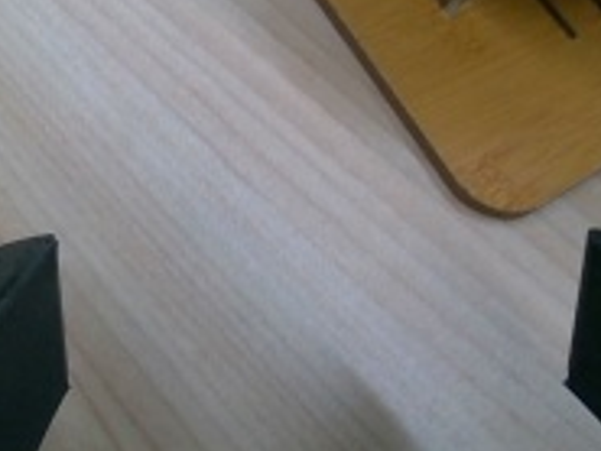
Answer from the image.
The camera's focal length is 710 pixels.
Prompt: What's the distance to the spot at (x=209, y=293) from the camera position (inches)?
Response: Approximately 4.8 in.

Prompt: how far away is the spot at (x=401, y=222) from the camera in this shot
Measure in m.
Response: Approximately 0.139 m.

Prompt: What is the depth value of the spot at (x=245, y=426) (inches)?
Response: Approximately 4.6 in.

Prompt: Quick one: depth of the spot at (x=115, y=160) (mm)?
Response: Approximately 127 mm.

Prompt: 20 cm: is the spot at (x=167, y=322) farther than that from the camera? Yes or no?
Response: No.

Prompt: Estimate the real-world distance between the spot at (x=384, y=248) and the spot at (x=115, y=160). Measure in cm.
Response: Approximately 5.3 cm.

